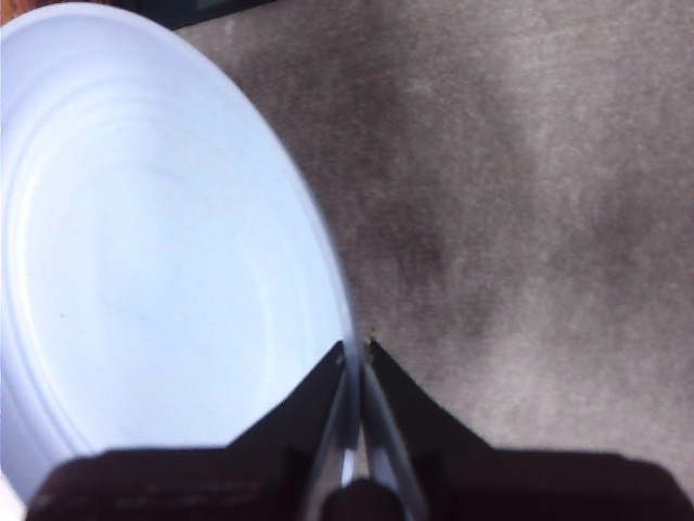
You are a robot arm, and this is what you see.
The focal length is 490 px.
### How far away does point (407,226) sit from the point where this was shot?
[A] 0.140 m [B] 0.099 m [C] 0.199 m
C

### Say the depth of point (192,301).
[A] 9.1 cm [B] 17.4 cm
B

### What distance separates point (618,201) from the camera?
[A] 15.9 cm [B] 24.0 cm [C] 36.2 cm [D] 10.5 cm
A

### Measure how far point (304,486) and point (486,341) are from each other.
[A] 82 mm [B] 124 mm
B

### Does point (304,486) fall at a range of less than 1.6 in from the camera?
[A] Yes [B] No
B

